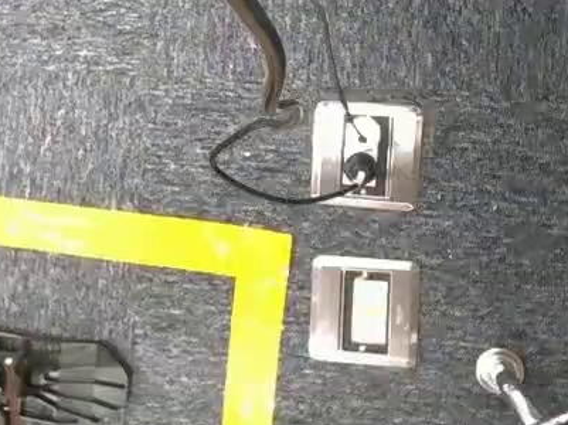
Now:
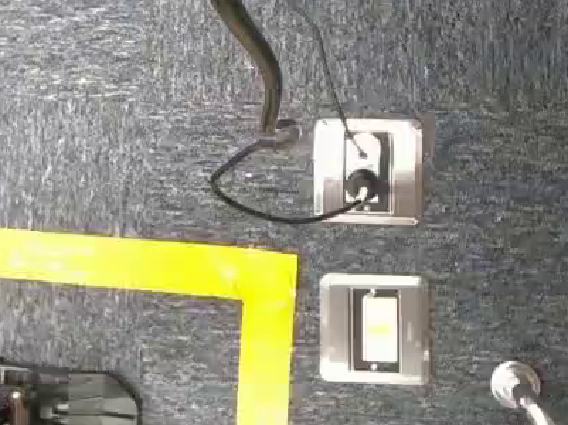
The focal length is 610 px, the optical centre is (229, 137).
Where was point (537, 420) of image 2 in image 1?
[519, 406]
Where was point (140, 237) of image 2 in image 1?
[137, 210]
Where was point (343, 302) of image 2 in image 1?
[335, 283]
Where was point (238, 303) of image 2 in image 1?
[231, 280]
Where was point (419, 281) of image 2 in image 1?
[412, 266]
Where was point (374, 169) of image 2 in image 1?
[373, 153]
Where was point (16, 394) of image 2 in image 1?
[8, 360]
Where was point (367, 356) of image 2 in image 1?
[356, 337]
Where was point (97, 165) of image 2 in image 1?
[96, 137]
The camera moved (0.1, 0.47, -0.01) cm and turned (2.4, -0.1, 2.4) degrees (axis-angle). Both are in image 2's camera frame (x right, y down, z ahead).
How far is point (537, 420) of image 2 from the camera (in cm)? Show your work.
Match in image 1: (519, 406)
Lens distortion: small
Corrected for the turn = (519, 406) rotated by (-2.4, 0.1, -2.4) degrees = (538, 425)
Disparity in y = 425 − 420 = 5 px, too small to triangulate
Depth ≈ 58.6 cm
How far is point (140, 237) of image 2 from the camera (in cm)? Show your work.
Match in image 1: (137, 210)
Lens distortion: small
Corrected for the turn = (137, 210) rotated by (-2.4, 0.1, -2.4) degrees = (141, 240)
Disparity in y = 240 − 237 = 3 px, too small to triangulate
Depth ≈ 72.6 cm
